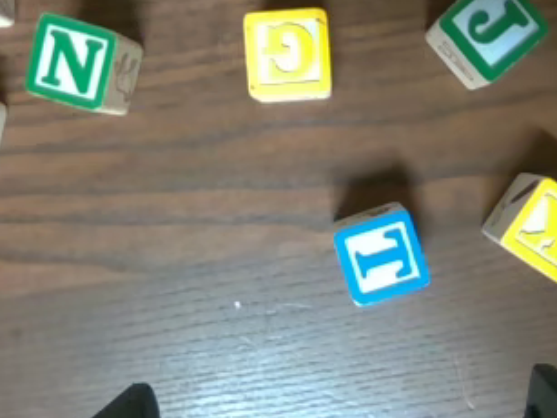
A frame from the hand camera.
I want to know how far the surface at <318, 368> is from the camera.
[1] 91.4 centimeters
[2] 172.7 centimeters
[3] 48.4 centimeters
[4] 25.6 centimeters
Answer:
4
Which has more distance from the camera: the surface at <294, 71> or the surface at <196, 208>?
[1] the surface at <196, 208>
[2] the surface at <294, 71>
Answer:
1
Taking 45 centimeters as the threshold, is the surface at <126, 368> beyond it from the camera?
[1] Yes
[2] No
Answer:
2
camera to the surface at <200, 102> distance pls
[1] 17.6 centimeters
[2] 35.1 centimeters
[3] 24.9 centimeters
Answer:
3
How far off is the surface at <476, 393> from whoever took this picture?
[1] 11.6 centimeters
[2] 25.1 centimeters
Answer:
2
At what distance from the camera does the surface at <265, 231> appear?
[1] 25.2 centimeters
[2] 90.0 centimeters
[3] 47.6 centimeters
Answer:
1
